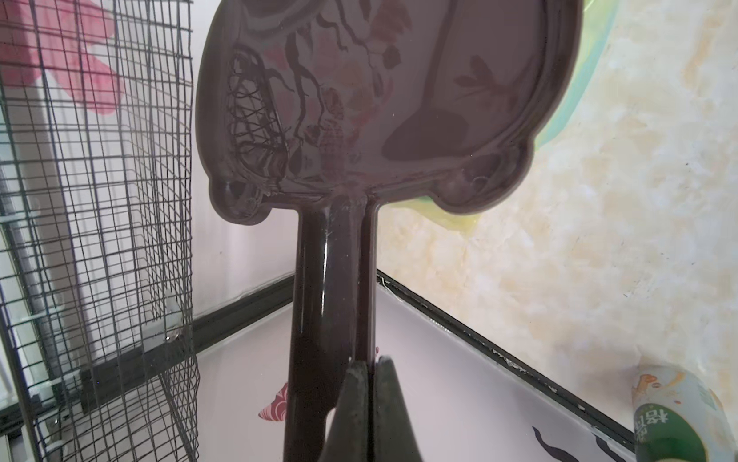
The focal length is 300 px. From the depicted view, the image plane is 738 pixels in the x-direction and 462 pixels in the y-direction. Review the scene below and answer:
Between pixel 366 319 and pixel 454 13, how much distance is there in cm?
9.6

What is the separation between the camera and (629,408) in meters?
0.354

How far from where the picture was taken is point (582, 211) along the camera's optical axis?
1.104ft

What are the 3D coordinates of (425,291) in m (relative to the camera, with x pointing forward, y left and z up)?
(0.496, -0.093, -0.091)

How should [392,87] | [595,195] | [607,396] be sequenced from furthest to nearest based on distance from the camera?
[607,396] > [595,195] > [392,87]

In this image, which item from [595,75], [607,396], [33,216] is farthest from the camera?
[607,396]

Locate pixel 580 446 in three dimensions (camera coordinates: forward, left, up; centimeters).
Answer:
(40.4, -27.3, -25.8)

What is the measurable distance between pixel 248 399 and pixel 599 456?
442 millimetres

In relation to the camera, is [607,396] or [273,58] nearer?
[273,58]

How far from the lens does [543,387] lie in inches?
17.42

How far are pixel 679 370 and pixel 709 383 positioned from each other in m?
0.026

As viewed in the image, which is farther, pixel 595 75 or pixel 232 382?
pixel 232 382

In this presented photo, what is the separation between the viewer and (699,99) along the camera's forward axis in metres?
0.261

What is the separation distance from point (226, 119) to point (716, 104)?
0.393m

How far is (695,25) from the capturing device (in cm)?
25.1

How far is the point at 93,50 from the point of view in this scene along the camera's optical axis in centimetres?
24.9

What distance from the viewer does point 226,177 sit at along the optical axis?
0.368 feet

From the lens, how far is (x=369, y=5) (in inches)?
3.77

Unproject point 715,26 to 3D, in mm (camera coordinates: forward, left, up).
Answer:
(245, -295, 163)

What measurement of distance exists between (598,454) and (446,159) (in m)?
0.488

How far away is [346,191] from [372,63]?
0.042m

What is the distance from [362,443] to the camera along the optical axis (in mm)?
64

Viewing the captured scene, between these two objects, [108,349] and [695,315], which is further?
[108,349]
